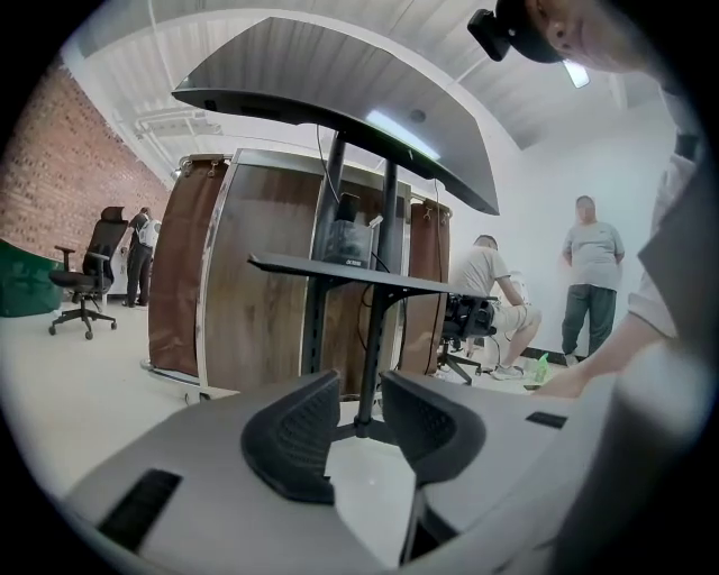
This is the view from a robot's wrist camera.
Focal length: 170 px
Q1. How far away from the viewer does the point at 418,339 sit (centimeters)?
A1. 75 centimeters.

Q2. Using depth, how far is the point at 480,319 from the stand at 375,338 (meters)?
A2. 0.98 meters.

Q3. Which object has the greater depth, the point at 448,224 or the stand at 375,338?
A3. The point at 448,224.

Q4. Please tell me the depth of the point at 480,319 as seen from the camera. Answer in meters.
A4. 1.05 meters.

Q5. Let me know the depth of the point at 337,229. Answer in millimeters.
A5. 284 millimeters.

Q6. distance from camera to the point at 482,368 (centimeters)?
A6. 124 centimeters.

